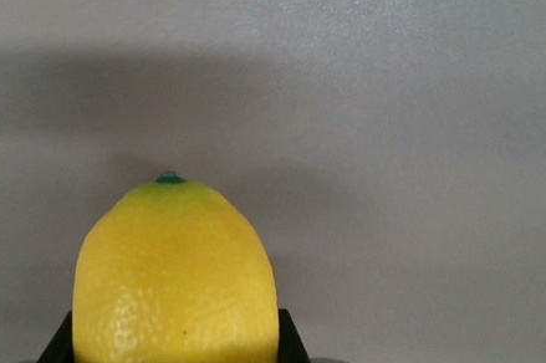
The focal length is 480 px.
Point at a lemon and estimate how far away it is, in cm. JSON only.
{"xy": [175, 328], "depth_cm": 11.4}
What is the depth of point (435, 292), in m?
0.19
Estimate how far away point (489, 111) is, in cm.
17.4
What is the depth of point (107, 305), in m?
0.12
